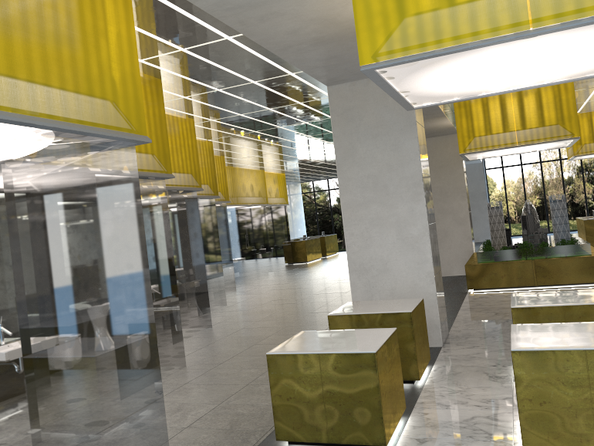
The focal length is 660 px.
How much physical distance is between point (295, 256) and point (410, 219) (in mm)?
30466

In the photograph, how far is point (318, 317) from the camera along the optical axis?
1865 centimetres

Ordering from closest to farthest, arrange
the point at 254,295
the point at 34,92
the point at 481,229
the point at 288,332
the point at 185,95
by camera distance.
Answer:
the point at 34,92 → the point at 185,95 → the point at 288,332 → the point at 254,295 → the point at 481,229

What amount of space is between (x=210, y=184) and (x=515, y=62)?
1604 centimetres

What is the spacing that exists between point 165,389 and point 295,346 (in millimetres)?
4130

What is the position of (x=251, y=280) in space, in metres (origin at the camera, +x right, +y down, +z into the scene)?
(-2.34, 2.93, 33.76)

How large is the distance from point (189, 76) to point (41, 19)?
726 centimetres

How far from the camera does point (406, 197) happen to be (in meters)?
13.5

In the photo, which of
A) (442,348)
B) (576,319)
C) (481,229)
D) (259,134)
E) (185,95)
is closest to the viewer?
(576,319)

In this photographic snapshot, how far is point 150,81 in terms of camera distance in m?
12.8

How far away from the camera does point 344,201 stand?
13.8 meters

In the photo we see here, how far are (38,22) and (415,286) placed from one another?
9.34 m

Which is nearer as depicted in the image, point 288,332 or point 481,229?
point 288,332

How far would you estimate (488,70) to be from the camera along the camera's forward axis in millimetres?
8087

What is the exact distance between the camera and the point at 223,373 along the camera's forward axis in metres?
12.4

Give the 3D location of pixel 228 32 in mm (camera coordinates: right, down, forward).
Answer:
(-1115, -3132, 10821)

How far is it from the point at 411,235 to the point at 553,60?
19.2ft

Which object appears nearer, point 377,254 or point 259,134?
point 377,254

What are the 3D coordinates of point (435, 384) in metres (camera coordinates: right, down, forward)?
(2.03, 2.45, 10.56)

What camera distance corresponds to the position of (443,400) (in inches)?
380

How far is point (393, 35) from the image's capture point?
6.84m

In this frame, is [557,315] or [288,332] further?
[288,332]

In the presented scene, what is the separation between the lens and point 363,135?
13.7 metres
